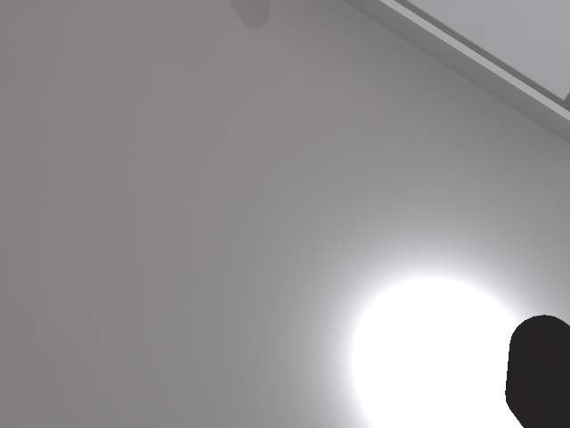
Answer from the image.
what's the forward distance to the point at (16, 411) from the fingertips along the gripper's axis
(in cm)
approximately 14 cm

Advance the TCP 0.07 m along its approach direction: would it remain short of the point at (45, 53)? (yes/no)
yes

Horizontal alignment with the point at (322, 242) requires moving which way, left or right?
right

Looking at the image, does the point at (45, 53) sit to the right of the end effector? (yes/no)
no

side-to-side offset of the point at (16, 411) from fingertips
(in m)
left 0.13 m

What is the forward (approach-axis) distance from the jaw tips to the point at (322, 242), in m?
approximately 0.15 m

